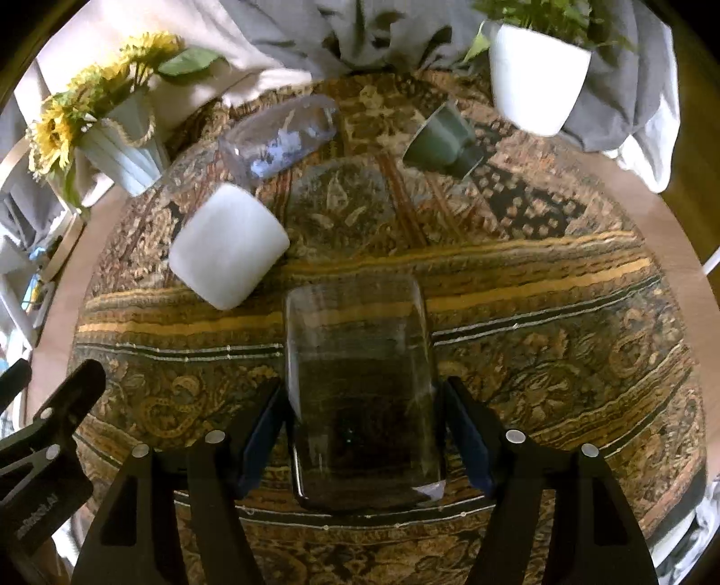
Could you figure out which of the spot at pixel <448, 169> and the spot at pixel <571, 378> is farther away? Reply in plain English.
Between the spot at pixel <571, 378> and the spot at pixel <448, 169>, the one that lies farther from the camera is the spot at pixel <448, 169>.
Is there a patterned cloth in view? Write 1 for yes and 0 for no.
1
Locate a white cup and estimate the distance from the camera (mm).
<230, 252>, 148 mm
